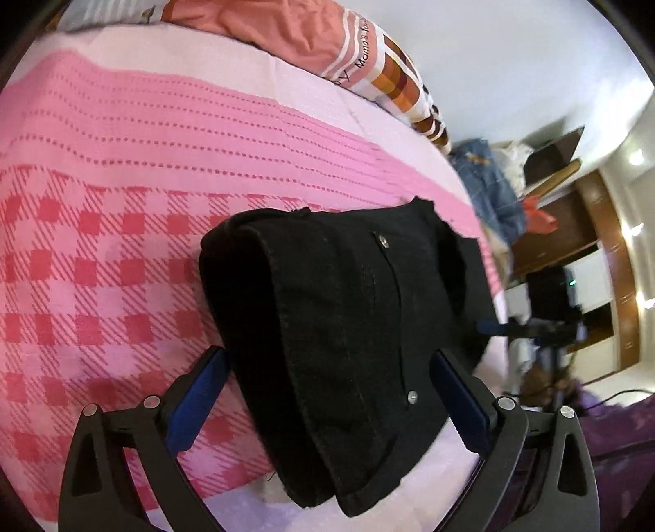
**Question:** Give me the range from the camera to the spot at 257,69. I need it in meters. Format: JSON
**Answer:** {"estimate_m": 0.225}

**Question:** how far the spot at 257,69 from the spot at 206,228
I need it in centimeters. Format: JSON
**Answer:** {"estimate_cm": 24.7}

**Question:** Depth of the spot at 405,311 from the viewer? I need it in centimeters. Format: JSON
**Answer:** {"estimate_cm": 17.6}

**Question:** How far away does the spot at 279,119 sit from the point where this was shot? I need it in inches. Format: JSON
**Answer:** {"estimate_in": 8.5}

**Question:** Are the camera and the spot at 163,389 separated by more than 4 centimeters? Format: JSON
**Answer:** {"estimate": true}

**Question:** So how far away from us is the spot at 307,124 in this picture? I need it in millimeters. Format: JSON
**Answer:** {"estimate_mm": 245}

